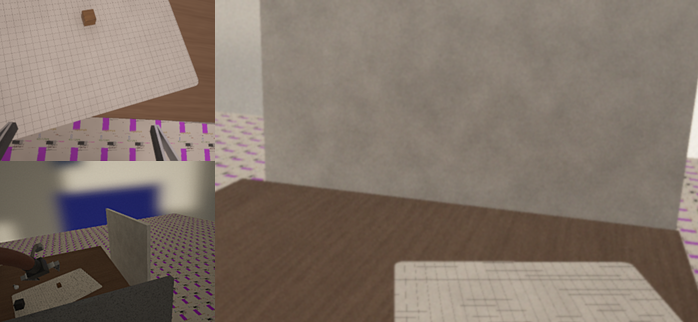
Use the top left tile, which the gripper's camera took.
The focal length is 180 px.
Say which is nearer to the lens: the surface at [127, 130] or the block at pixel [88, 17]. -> The closer one is the block at pixel [88, 17].
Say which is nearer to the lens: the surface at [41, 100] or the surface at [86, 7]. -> The closer one is the surface at [41, 100].
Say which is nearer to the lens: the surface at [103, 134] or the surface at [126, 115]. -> The closer one is the surface at [126, 115].
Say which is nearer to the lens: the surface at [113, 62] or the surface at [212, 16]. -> The closer one is the surface at [113, 62].
